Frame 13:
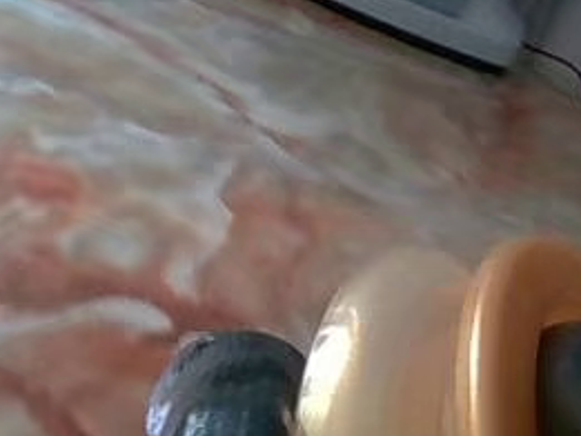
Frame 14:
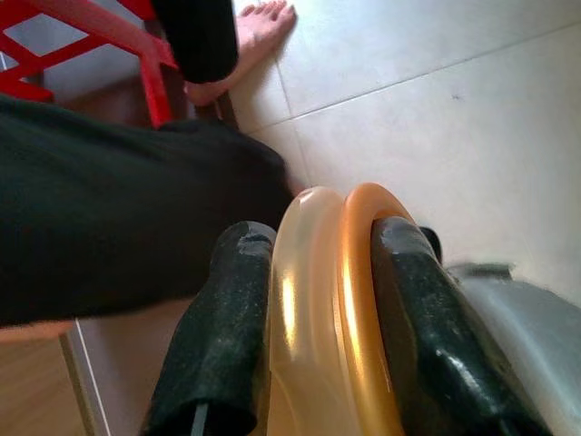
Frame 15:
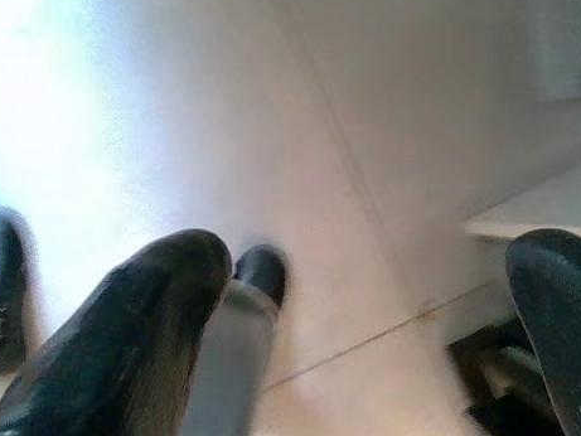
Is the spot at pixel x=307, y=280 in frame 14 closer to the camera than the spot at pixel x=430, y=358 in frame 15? yes
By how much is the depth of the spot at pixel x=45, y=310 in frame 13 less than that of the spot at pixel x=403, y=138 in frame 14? 33 cm
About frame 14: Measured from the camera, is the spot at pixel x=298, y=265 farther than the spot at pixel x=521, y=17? no
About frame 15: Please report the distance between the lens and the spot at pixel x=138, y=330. 7 cm
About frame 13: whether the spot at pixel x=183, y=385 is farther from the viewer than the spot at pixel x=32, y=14 no
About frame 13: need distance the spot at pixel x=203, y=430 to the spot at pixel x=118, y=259 28 cm
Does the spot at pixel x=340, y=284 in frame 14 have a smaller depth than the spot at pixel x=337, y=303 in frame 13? yes
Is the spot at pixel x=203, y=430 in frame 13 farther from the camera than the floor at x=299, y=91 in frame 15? no
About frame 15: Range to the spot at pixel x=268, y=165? 64 cm
